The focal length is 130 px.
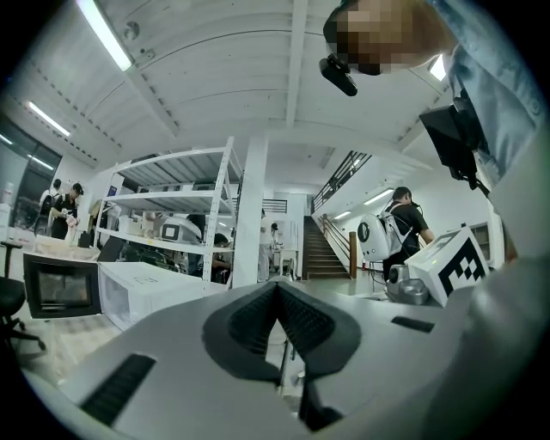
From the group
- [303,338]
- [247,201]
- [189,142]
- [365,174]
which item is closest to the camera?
[303,338]

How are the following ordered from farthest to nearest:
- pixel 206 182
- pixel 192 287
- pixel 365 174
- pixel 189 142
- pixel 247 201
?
pixel 365 174 → pixel 189 142 → pixel 247 201 → pixel 206 182 → pixel 192 287

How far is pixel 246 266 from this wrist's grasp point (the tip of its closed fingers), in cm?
122.7

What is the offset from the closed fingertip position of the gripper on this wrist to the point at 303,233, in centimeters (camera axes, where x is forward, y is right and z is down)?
(314.5, 75.3, 27.6)

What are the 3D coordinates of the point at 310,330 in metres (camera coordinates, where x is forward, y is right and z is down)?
(0.062, 0.022, 0.065)

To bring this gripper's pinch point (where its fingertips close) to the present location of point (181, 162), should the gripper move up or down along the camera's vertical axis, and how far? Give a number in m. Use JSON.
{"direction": "up", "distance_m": 0.675}

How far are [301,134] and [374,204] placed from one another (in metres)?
3.503

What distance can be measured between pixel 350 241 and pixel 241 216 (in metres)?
3.084

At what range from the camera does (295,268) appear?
10.131 feet

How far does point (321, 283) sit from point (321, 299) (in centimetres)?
316.1

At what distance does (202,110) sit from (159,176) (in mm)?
1141

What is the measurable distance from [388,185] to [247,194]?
377.9cm

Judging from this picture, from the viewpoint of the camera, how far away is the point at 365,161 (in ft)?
7.945

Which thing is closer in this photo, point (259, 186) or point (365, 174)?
point (259, 186)

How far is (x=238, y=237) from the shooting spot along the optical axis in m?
1.277

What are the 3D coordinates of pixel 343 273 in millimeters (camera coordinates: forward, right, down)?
(3091, 1856, 1431)

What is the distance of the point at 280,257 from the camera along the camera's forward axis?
126.67 inches

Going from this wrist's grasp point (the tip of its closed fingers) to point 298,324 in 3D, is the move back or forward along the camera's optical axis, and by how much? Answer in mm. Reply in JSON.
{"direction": "back", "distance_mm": 38}

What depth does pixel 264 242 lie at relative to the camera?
2789 mm

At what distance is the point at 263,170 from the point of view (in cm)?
145.8

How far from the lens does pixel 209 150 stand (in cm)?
99.3

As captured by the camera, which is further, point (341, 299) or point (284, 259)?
point (284, 259)

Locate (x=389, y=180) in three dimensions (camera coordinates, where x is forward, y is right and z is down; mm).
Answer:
(2716, 3107, -1091)

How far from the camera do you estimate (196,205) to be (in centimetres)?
126.4

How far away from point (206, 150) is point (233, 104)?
3.475ft

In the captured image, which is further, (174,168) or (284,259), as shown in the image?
(284,259)

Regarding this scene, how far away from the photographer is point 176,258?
3555mm
